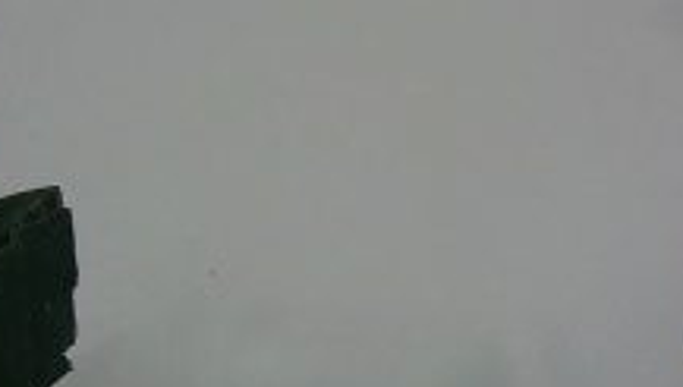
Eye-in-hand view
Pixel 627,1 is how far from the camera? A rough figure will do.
approximately 0.38 m

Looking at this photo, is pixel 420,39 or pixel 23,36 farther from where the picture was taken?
pixel 420,39

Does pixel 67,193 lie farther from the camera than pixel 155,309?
yes

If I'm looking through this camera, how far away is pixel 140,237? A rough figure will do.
approximately 0.19 m

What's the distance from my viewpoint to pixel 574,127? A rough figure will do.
approximately 0.27 m

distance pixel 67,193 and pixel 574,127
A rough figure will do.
approximately 0.19 m

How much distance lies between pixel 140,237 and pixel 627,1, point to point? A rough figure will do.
approximately 0.31 m

